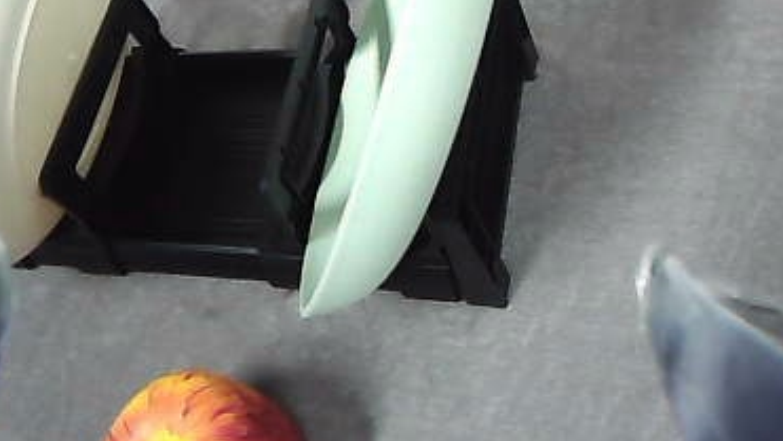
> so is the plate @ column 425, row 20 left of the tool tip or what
no
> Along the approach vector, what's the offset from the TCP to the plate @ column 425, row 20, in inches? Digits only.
4.7
